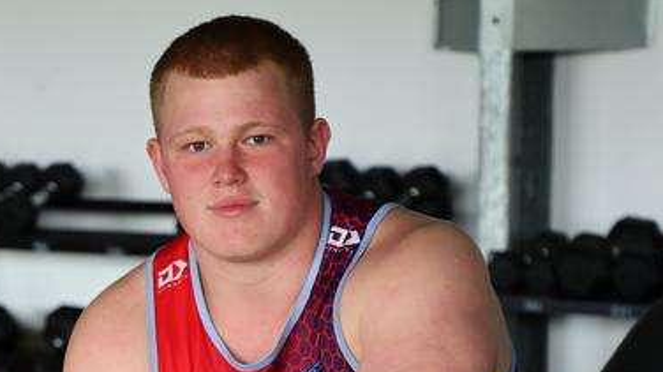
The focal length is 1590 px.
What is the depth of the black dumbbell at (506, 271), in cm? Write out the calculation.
Endpoints: (508, 249), (508, 294)
Real size ≈ 8.5 cm
Size in the image = 294 - 249 = 45 px
Depth = focal length * real size / size in the image = 1590 * 8.5 / 45 = 300.3 cm
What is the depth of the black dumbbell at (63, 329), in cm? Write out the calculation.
Endpoints: (73, 305), (52, 351)
Real size ≈ 11.7 cm
Size in the image = sqrt((73 - 52)^2 + (351 - 305)^2) = 51 px
Depth = focal length * real size / size in the image = 1590 * 11.7 / 51 = 364.8 cm
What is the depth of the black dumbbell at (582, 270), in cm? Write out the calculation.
Endpoints: (582, 233), (582, 299)
Real size ≈ 12.7 cm
Size in the image = 299 - 233 = 66 px
Depth = focal length * real size / size in the image = 1590 * 12.7 / 66 = 306.0 cm
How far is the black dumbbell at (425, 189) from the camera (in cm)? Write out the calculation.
Endpoints: (397, 199), (453, 199)
Real size ≈ 11.8 cm
Size in the image = 453 - 397 = 56 px
Depth = focal length * real size / size in the image = 1590 * 11.8 / 56 = 335.0 cm
